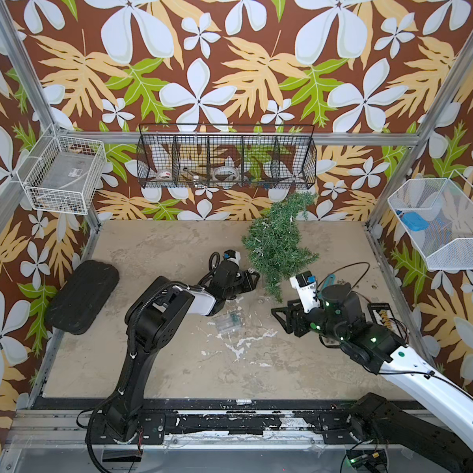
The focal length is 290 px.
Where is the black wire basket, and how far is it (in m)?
(175, 154), 0.981 m
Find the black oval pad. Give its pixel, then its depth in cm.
(77, 304), 91.8 cm
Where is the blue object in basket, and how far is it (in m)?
(415, 222), 0.867 m
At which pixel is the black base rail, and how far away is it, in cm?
(110, 423), 65.6 cm
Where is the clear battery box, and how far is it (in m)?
(233, 322), 0.943 m
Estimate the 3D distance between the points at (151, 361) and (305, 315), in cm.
36.3
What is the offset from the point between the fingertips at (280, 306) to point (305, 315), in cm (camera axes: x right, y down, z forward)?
3.9, 0.4, -9.7
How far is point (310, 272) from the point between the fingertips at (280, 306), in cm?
14.2
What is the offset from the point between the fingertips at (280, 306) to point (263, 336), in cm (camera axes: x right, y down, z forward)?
-2.1, 12.3, 14.3
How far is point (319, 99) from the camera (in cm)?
87.0
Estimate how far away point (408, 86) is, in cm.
85.0
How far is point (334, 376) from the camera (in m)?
0.848
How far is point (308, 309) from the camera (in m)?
0.684
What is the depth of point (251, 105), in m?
0.885
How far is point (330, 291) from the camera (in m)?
0.605
